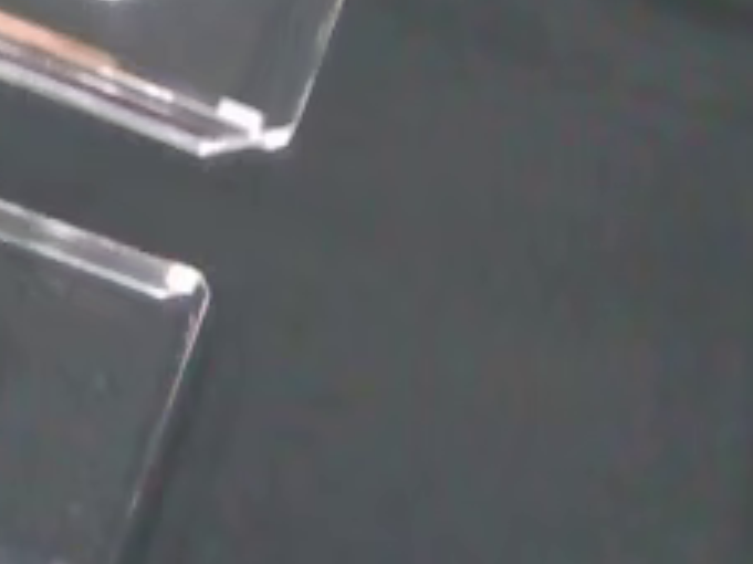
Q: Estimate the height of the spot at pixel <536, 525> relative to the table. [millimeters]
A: 0
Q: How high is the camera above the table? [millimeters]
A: 437
